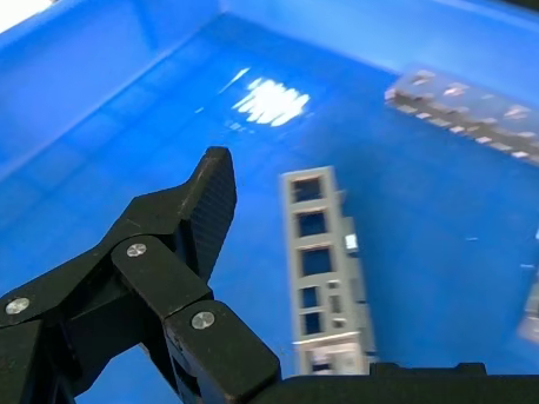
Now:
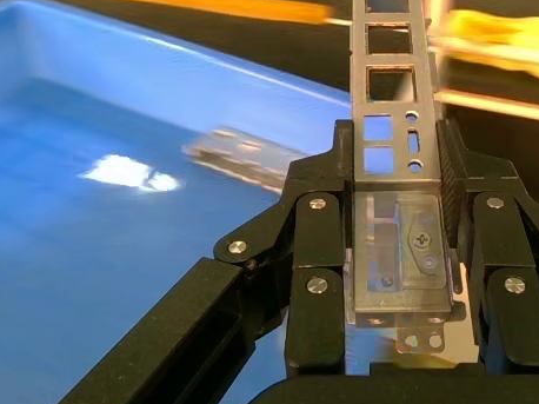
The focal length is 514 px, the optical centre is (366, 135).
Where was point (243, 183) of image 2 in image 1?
[448, 131]
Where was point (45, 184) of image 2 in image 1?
[244, 126]
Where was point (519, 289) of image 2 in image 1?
on the gripper
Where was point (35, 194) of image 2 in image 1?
[237, 137]
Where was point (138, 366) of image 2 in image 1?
on the gripper
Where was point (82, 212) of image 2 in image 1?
[284, 158]
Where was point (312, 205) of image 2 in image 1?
on the gripper
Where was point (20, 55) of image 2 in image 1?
out of view
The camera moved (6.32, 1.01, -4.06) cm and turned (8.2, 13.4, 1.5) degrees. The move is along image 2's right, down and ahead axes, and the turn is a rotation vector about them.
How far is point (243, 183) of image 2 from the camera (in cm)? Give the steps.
In image 1: (448, 131)
Lens distortion: small
Without the rotation = (448, 131) rotated by (-8.2, -13.4, -1.5) degrees = (328, 204)
Shift in x = 328 - 243 = 85 px
Pixels from centre = 328 - 366 = -38 px
Depth = (focal length * move right - pixels from centre * move ahead) / shift = (514 * 6.32 - (-38) * (-4.06)) / 85 = (3248.48 - 154.28) / 85 = 3094.2 / 85 = 36.4 cm
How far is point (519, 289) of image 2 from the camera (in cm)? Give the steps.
In image 1: it moves with the camera, so can't triangulate
Depth by eye ~ 9.5 cm
